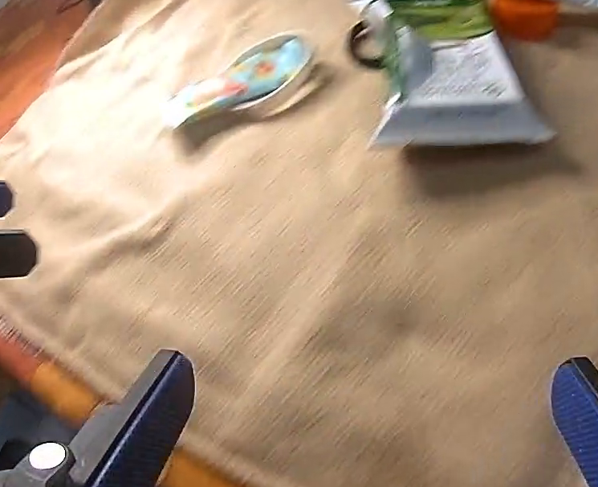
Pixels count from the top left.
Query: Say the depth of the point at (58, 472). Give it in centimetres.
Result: 7.2
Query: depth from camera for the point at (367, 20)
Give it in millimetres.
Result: 296
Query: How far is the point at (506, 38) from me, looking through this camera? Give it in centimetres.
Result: 28.9
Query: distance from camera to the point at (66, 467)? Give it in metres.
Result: 0.074
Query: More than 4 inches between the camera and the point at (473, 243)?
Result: yep
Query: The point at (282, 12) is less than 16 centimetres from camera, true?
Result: nope
